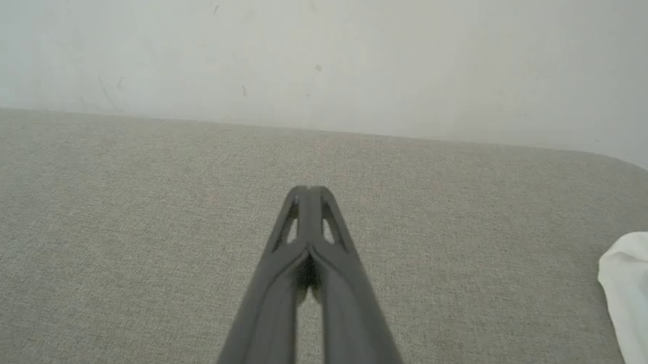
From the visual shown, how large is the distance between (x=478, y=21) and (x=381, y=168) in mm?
264

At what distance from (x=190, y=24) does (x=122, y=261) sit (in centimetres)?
40.1

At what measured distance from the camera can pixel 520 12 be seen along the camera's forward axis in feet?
1.512

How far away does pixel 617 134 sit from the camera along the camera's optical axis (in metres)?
0.546

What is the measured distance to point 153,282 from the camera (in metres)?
0.259

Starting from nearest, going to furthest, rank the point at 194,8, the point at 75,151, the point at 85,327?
the point at 85,327 → the point at 75,151 → the point at 194,8

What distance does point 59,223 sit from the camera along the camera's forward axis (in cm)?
30.1

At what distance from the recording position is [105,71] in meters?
0.604

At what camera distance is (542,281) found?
27.6 centimetres

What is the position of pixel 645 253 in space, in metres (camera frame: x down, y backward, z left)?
(0.050, -0.255, -0.223)

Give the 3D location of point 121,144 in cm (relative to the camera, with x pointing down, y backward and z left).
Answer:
(-4.3, -40.5, 23.3)

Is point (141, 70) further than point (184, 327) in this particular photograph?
Yes

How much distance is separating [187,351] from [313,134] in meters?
0.288

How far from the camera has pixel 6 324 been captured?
23.1 cm

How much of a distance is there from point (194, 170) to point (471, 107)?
1.367ft

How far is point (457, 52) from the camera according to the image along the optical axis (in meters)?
0.505

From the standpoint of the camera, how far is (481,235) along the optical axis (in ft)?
1.021

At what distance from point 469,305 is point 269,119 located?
0.448 metres

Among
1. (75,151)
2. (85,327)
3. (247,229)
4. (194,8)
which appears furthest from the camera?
(194,8)

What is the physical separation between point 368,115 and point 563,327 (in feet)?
1.322

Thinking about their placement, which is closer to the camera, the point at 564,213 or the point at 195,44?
the point at 564,213

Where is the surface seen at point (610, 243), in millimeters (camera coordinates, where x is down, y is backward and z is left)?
(52, -315, -244)

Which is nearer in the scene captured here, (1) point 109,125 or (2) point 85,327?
(2) point 85,327
